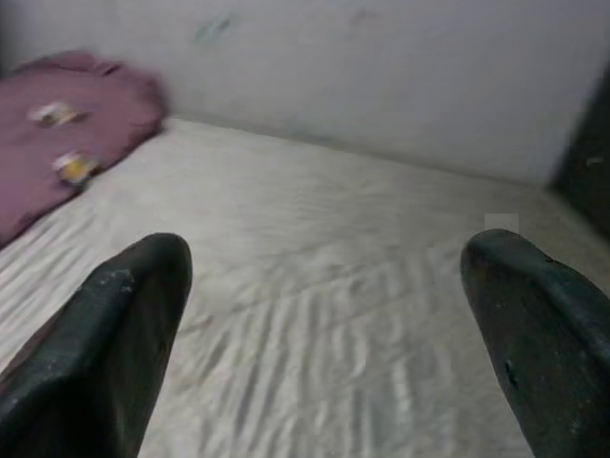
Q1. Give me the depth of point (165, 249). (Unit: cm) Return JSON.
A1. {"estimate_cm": 8.9}

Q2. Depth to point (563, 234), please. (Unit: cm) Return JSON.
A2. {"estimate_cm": 108.4}

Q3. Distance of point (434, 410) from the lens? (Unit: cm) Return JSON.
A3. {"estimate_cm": 56.9}

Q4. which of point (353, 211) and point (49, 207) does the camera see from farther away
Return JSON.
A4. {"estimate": "point (353, 211)"}

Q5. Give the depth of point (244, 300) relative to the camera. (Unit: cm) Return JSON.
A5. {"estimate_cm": 69.1}

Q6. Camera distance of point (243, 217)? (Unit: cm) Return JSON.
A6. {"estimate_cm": 91.0}

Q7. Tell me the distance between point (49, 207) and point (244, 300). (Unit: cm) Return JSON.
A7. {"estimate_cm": 44.0}

